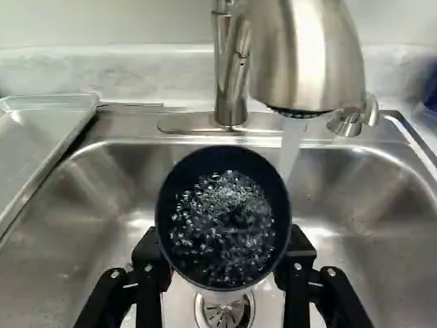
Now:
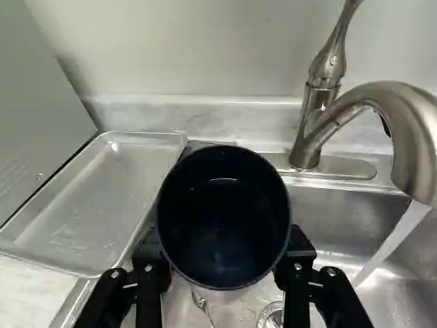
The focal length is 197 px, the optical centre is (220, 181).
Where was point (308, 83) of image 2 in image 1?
[214, 11]
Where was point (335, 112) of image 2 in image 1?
[232, 38]
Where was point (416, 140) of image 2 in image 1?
[274, 21]
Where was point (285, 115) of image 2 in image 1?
[211, 66]
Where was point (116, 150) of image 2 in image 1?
[17, 119]
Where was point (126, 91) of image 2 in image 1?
[18, 44]
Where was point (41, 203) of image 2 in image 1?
out of view
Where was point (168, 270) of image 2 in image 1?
on the gripper
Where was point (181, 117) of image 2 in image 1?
[91, 73]
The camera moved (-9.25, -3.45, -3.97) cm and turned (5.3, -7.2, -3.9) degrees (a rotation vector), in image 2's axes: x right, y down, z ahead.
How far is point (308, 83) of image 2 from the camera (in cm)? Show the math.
In image 1: (214, 11)
Lens distortion: small
Corrected for the turn = (214, 11) rotated by (-5.3, 7.2, 3.9) degrees = (249, 40)
Parallax in x = 249 - 308 = -59 px
Pixels from centre = 249 - 220 = 29 px
Depth = (focal length * move right - pixels from centre * move ahead) / parallax = (197 * (-9.25) - 29 * (-3.97)) / (-59) = (-1822.25 - (-115.13)) / (-59) = -1707.12 / (-59) = 28.9 cm
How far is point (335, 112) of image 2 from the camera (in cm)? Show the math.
In image 1: (232, 38)
Lens distortion: small
Corrected for the turn = (232, 38) rotated by (-5.3, 7.2, 3.9) degrees = (264, 64)
Parallax in x = 264 - 335 = -71 px
Pixels from centre = 264 - 220 = 44 px
Depth = (focal length * move right - pixels from centre * move ahead) / parallax = (197 * (-9.25) - 44 * (-3.97)) / (-71) = (-1822.25 - (-174.68)) / (-71) = -1647.57 / (-71) = 23.2 cm
